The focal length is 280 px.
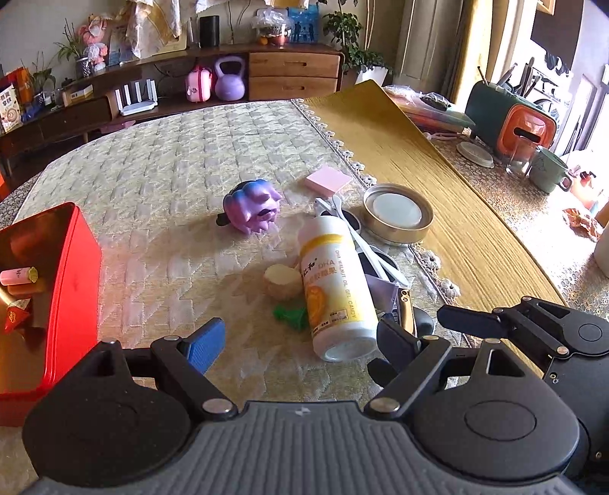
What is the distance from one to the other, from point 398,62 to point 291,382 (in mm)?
1861

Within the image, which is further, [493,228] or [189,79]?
[189,79]

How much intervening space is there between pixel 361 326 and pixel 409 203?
17.5cm

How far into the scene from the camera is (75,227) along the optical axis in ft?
0.609

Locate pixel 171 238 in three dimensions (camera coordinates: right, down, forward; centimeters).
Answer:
(-12.8, -1.6, 26.1)

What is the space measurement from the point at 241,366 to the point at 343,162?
300mm

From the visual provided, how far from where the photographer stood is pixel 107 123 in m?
1.282

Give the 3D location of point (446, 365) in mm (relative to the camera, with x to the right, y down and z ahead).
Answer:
(49, 38, 83)

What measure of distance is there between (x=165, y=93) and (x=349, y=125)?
1.627 meters

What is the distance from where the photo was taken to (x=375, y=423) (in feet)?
0.176

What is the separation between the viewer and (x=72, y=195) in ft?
0.997

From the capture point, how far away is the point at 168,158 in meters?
0.364

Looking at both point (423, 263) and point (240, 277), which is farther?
point (423, 263)

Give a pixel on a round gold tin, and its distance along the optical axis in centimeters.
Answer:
(398, 213), 27.5 centimeters

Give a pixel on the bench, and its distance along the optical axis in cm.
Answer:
(160, 160), 36.0 cm

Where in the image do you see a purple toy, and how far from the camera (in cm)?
(253, 209), 24.2 cm

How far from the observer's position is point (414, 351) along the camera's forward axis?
0.096 meters

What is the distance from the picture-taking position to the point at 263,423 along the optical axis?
0.175 feet

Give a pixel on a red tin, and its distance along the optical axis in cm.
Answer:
(72, 289), 16.1 cm

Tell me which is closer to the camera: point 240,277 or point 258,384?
point 258,384

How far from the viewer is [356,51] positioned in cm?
129.4
